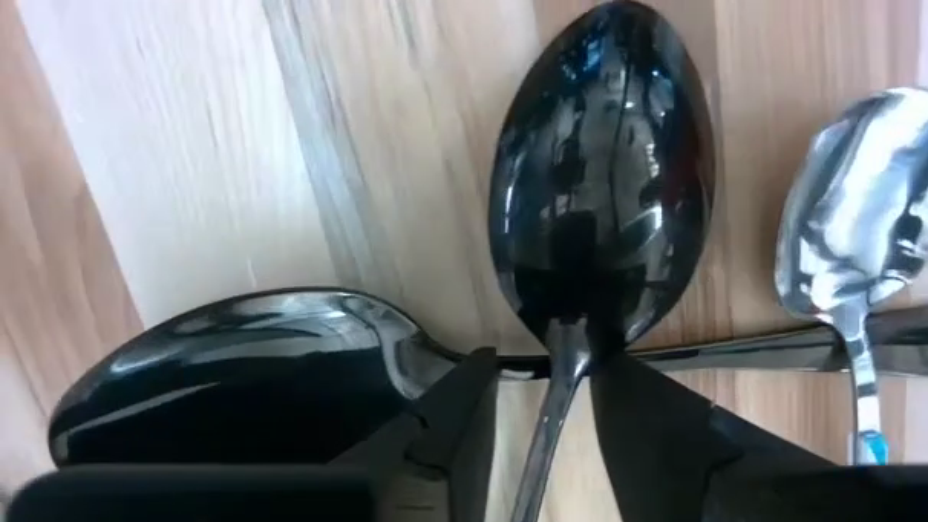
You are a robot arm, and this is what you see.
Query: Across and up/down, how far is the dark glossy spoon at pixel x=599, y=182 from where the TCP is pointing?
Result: right by 8 mm, up by 42 mm
